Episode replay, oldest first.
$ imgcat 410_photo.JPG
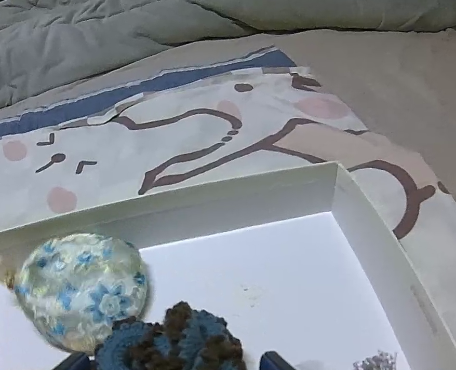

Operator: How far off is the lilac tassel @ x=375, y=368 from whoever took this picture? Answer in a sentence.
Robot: Measured from the camera, the lilac tassel @ x=375, y=368 is 6.5 inches away.
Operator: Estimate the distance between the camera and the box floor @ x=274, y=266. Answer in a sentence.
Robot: The z-distance from the camera to the box floor @ x=274, y=266 is 10.9 inches.
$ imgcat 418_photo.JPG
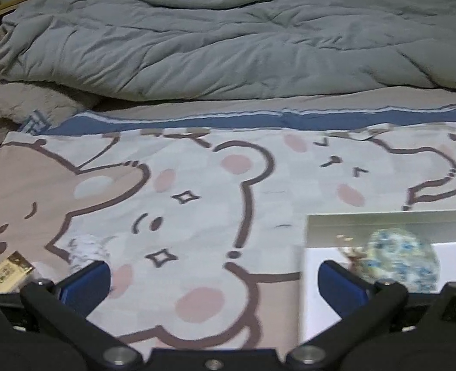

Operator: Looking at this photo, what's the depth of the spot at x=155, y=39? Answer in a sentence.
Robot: The image puts the spot at x=155, y=39 at a depth of 26.8 inches.
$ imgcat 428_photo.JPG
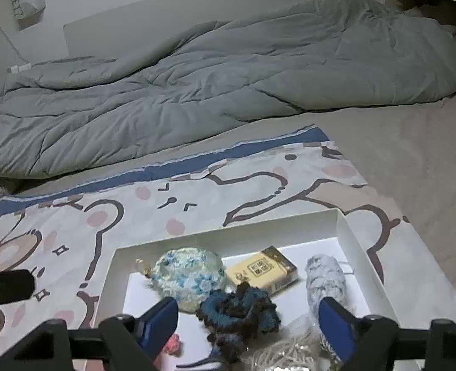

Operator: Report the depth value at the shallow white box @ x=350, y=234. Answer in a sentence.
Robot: Seen from the camera, the shallow white box @ x=350, y=234 lies at a depth of 14.4 inches.
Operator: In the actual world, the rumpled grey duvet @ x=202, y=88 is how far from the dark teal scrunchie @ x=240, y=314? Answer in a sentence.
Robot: The distance separating the rumpled grey duvet @ x=202, y=88 and the dark teal scrunchie @ x=240, y=314 is roughly 26.0 inches.
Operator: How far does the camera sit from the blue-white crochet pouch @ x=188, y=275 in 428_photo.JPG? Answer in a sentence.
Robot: The camera's distance to the blue-white crochet pouch @ x=188, y=275 in 428_photo.JPG comes out to 14.6 inches.
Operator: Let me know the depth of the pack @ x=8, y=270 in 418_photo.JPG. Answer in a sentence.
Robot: The pack @ x=8, y=270 in 418_photo.JPG sits 12.3 inches from the camera.
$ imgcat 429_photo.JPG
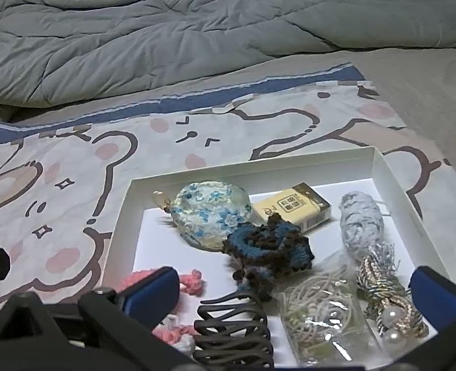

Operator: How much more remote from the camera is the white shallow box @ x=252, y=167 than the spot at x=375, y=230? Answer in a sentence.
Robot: The depth of the white shallow box @ x=252, y=167 exceeds that of the spot at x=375, y=230 by 4.4 inches.
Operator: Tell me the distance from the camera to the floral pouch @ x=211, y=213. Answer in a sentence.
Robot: The floral pouch @ x=211, y=213 has a depth from the camera of 15.9 inches.
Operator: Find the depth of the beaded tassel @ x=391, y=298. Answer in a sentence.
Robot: The camera is separated from the beaded tassel @ x=391, y=298 by 10.5 inches.
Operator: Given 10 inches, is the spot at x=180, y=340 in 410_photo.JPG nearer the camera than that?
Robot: Yes
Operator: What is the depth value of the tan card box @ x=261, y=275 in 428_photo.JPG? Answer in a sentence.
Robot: The distance between the lens and the tan card box @ x=261, y=275 in 428_photo.JPG is 14.0 inches.
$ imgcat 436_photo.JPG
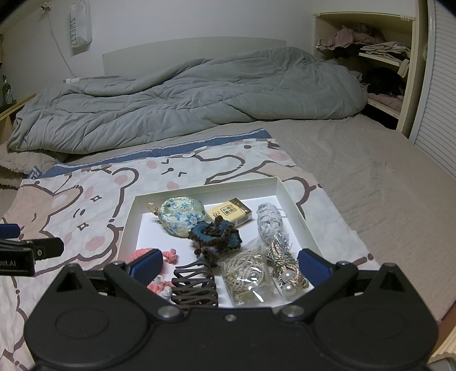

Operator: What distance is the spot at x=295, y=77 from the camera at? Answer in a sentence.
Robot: The spot at x=295, y=77 sits 36.6 inches from the camera.
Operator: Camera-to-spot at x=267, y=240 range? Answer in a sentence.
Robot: The distance from the camera to the spot at x=267, y=240 is 13.6 inches.
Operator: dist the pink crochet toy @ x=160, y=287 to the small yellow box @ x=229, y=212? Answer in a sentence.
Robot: The small yellow box @ x=229, y=212 lies at a distance from the pink crochet toy @ x=160, y=287 of about 7.5 inches.
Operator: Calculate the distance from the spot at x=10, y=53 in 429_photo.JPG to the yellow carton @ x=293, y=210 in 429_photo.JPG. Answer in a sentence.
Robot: Measured in 3D, the distance from the spot at x=10, y=53 in 429_photo.JPG to the yellow carton @ x=293, y=210 in 429_photo.JPG is 31.6 inches.
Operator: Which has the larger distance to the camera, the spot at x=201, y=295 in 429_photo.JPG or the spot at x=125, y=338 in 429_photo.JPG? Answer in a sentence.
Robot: Of the spot at x=201, y=295 in 429_photo.JPG and the spot at x=125, y=338 in 429_photo.JPG, the more remote from the camera is the spot at x=201, y=295 in 429_photo.JPG.
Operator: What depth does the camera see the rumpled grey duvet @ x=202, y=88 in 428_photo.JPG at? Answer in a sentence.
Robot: Along the camera's viewing axis, the rumpled grey duvet @ x=202, y=88 in 428_photo.JPG is 32.0 inches out.
